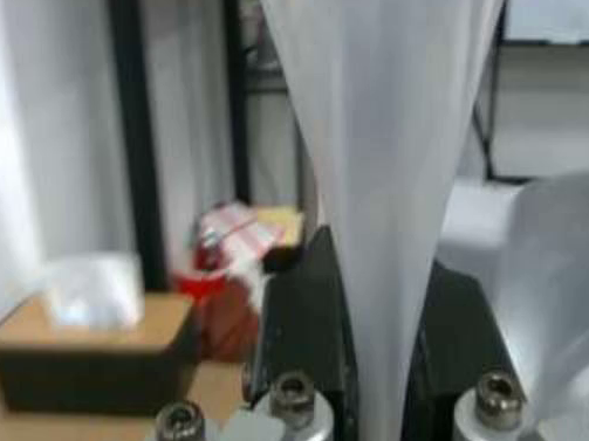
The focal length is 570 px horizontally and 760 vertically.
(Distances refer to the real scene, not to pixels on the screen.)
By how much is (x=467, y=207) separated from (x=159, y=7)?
756mm

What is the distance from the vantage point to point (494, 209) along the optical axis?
374 millimetres

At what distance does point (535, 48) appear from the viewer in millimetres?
2322

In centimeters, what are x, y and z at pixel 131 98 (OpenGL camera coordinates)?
(-22.3, 12.5, -79.8)

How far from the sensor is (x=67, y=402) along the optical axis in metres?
0.683

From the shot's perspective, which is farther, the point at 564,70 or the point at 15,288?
the point at 564,70

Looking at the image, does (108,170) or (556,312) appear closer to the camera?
(556,312)

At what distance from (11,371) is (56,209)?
19.4cm

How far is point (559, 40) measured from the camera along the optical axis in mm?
2134

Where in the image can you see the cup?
(378,55)

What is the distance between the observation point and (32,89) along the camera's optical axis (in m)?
0.743

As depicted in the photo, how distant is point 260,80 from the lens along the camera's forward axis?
1673 mm

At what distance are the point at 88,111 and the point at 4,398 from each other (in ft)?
1.088

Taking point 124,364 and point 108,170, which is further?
point 108,170

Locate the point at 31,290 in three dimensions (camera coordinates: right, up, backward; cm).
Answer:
(-34.8, -7.1, -76.4)

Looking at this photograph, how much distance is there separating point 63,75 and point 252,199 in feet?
2.282

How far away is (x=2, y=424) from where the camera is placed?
68.3 centimetres

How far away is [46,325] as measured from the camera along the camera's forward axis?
696mm
